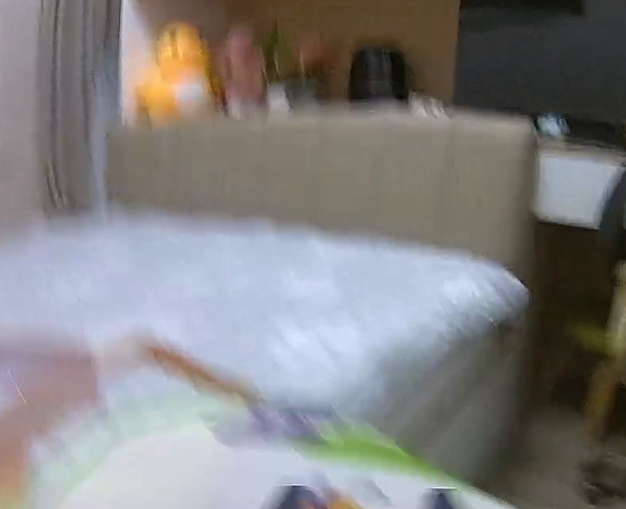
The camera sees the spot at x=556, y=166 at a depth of 1.27m.
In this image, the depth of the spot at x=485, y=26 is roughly 1.64m.
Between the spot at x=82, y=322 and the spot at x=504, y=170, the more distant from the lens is the spot at x=504, y=170.
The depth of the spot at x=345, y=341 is 0.80m.
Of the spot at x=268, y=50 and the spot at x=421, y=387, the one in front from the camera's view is the spot at x=421, y=387.
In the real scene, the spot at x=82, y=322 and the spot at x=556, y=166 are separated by 1.04m, point to point.
